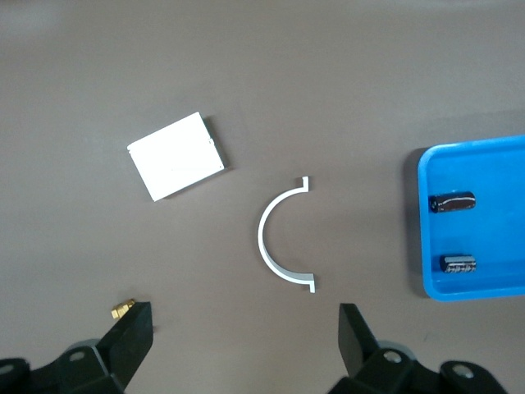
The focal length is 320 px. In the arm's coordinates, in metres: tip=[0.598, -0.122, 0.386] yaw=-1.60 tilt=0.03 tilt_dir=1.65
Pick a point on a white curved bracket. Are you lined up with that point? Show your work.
White curved bracket: at (262, 234)
Where the gripper would land: (265, 217)
Gap right in the image ≈ -0.007 m
Gap up in the image ≈ -0.028 m
Image right, in the arm's axes = (cos(yaw), sin(yaw)) = (cos(-1.60), sin(-1.60)) = (-0.029, -1.000)
Image up, in the arm's axes = (-sin(yaw), cos(yaw)) = (1.000, -0.029)
Move = gap right × image right + gap up × image up = -0.007 × (-0.029, -1.000) + (-0.028) × (1.000, -0.029) = (-0.028, 0.008) m
New position = tip + move = (0.598, -0.122) + (-0.028, 0.008) = (0.570, -0.114) m
Length of the move = √((-0.028)² + 0.008²) = 0.029 m
Lined up (within 0.02 m)? 0.029 ≥ 0.02, so no
